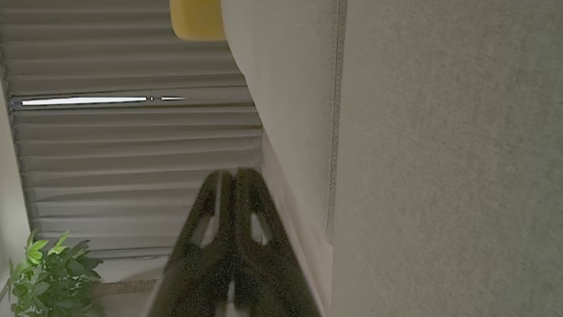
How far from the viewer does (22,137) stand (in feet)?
11.98

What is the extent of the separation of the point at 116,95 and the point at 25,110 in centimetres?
73.2

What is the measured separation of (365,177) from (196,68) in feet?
11.34

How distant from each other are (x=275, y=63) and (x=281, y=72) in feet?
0.22

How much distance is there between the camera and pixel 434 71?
9.28 inches

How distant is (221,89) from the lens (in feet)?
12.24

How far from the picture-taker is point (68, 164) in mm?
3783

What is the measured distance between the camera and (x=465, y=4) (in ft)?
0.68

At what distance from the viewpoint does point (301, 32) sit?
638 millimetres

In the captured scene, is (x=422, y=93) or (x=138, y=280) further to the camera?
(x=138, y=280)

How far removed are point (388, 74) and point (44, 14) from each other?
12.053ft

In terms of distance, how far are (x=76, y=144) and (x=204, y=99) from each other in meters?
1.10

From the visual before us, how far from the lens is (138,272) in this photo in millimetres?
3991

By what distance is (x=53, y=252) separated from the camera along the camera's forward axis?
130.91 inches

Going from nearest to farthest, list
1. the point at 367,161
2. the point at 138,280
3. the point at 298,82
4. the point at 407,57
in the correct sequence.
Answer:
the point at 407,57, the point at 367,161, the point at 298,82, the point at 138,280

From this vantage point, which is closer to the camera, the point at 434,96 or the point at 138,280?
the point at 434,96

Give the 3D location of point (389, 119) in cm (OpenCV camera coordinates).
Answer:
(6.2, -2.3, 29.0)

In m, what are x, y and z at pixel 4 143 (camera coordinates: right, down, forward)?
(-2.178, -0.112, 3.568)

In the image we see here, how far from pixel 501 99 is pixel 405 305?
0.14 meters

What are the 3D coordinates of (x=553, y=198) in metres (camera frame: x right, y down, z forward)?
(0.088, 0.013, 0.167)

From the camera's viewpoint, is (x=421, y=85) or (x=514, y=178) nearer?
(x=514, y=178)

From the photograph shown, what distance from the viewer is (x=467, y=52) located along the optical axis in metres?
0.21

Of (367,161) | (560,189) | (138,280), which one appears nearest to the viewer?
(560,189)
